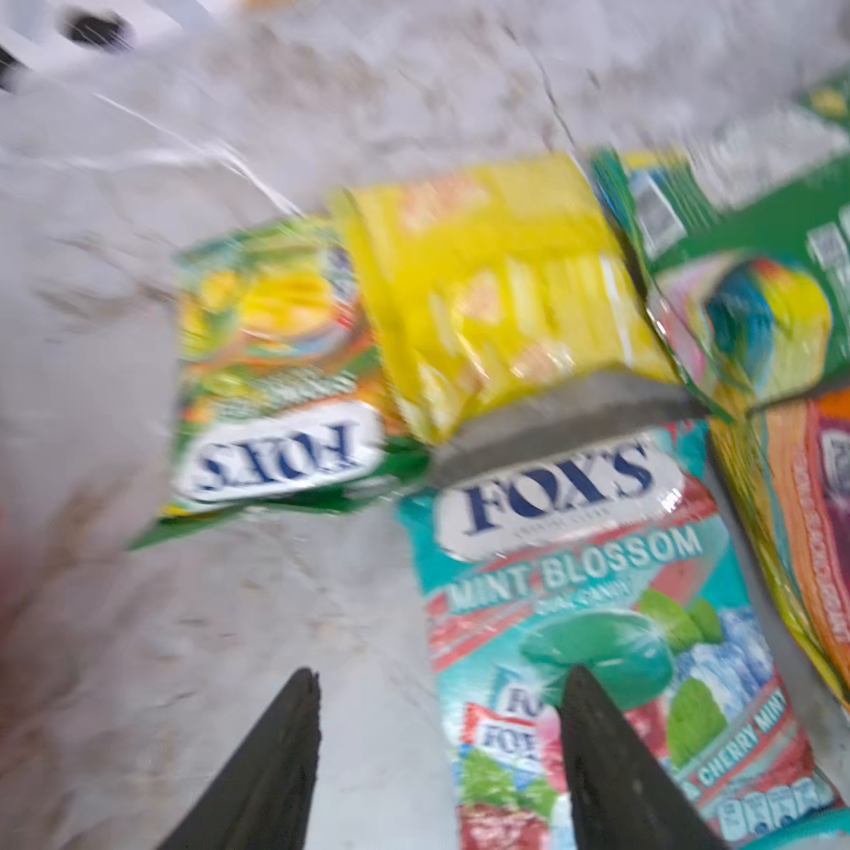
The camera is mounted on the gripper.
Q: Is the measured width of the yellow packet near 501,299 below 180 millimeters? (Y/N)
A: Y
Q: To place the yellow packet near 501,299 at the teal glossy candy packet near 576,562, would a person move it down or up in the picture?
A: down
Q: Which way should someone move the teal glossy candy packet near 576,562 so it appears centred left-to-right in the photo, with the camera unchanged?
A: left
